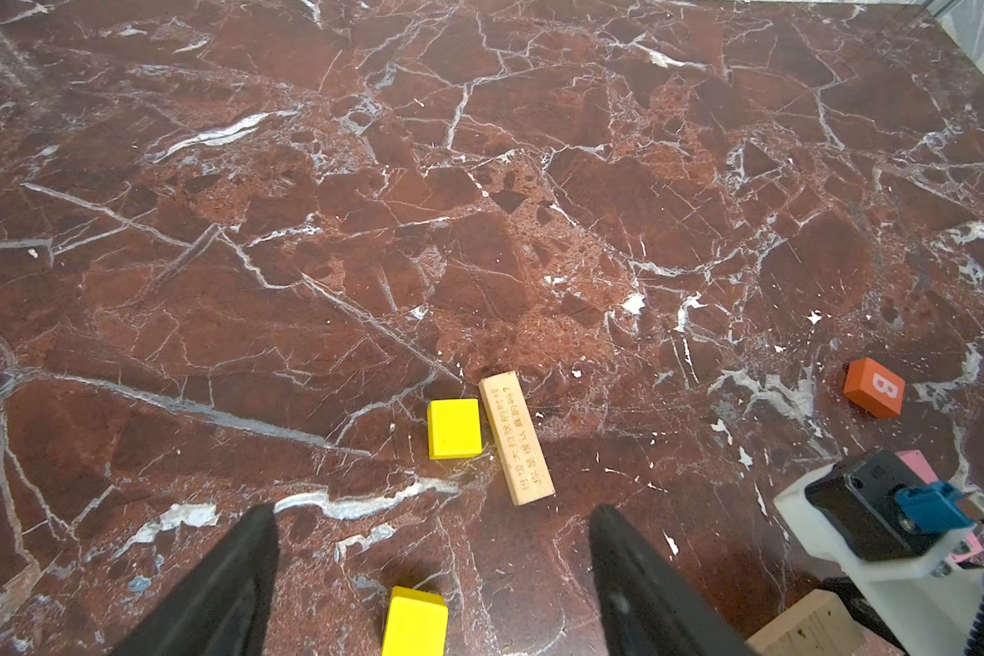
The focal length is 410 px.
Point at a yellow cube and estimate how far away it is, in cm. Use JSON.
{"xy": [412, 622], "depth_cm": 21.1}
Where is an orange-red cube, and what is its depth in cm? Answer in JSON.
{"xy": [874, 386], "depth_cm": 30.7}
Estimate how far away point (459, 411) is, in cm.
25.5
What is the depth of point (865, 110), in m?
0.460
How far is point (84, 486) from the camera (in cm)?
24.5
